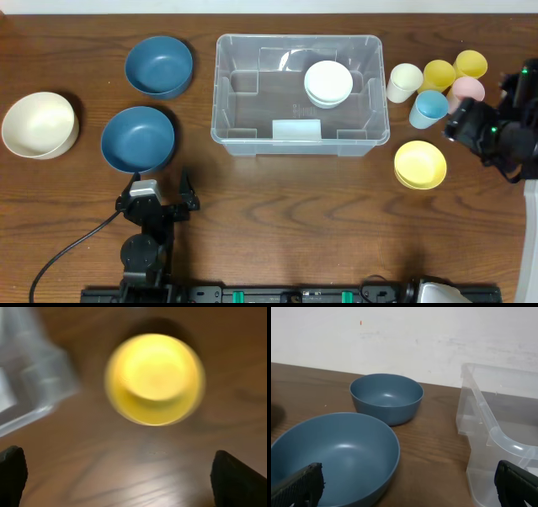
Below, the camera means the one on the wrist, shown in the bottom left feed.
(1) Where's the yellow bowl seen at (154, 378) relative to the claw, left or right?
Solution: I'm going with right.
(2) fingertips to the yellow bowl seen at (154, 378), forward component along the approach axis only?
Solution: Still 265 millimetres.
